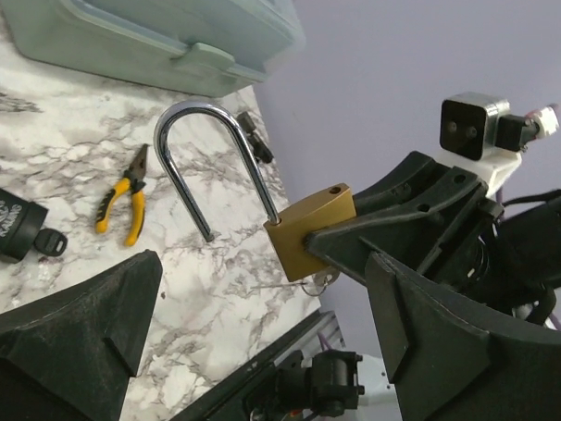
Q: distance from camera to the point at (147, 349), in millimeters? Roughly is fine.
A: 420mm
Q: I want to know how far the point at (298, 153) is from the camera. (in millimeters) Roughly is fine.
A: 891mm
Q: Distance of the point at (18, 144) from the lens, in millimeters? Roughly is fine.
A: 369mm
